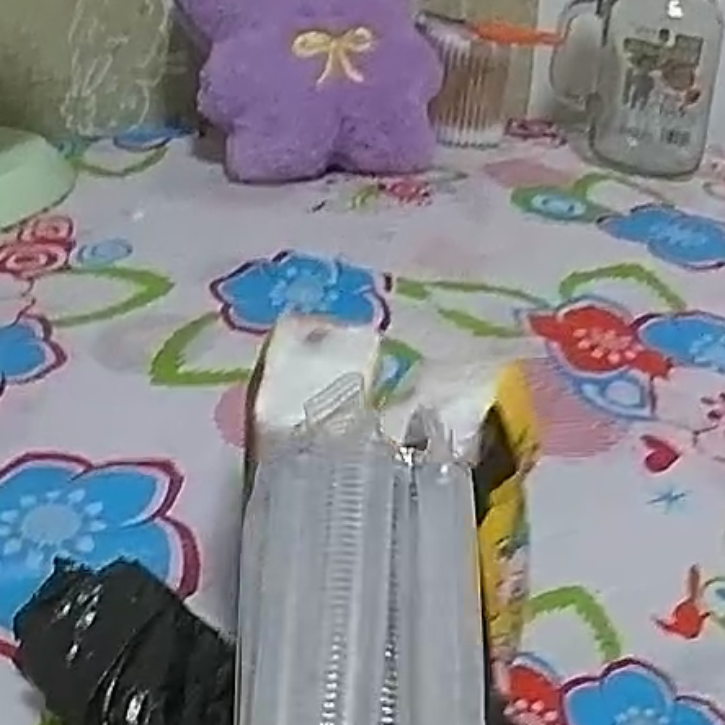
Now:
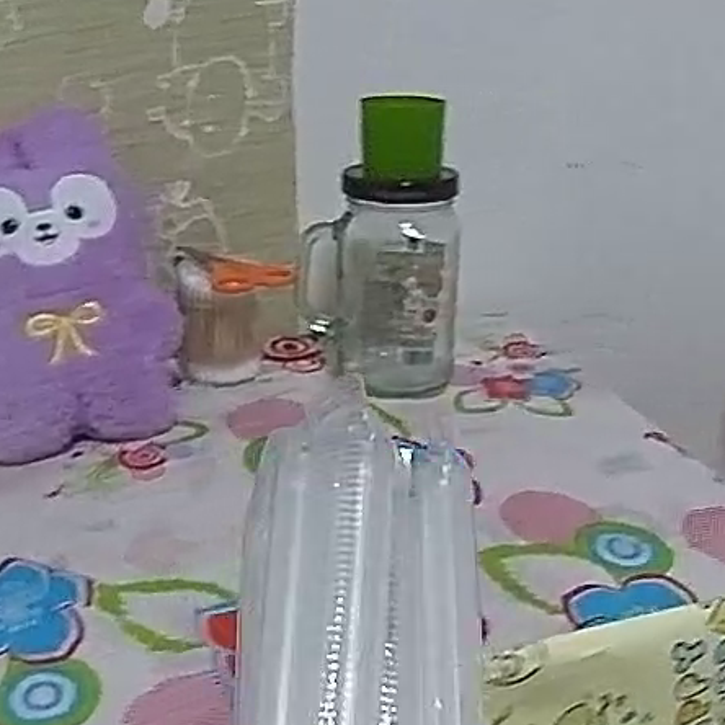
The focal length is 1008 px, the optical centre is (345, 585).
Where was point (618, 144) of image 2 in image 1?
out of view
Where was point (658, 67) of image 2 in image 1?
out of view
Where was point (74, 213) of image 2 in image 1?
out of view
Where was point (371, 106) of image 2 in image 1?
out of view
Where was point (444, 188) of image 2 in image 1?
out of view
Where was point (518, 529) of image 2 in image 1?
out of view
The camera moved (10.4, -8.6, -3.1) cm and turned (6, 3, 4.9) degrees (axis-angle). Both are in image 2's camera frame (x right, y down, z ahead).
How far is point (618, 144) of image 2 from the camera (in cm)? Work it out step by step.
Same point in image 1: out of view, so can't triangulate
Estimated depth ≈ 73.9 cm
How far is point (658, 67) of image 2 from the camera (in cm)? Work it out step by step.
Same point in image 1: out of view, so can't triangulate
Estimated depth ≈ 71.2 cm
